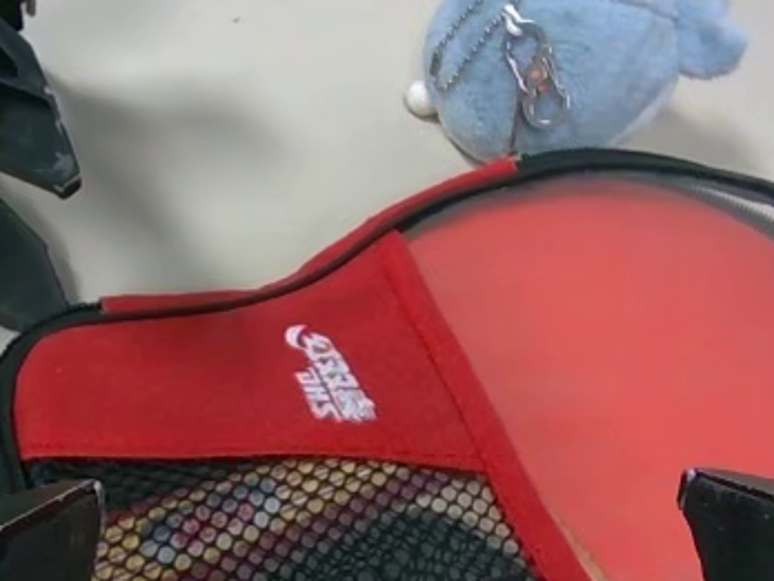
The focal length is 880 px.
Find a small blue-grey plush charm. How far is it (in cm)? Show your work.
Location: (559, 45)
Edge pixels: (426, 67), (727, 24)
Apparent size = √((727 - 426)² + (67 - 24)²) = 304 px
Real size ≈ 8.5 cm
Depth = focal length · real size / apparent size = 880 · 8.5 / 304 = 24.6 cm
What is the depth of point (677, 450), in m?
0.22
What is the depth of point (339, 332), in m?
0.21
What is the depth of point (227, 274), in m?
0.26
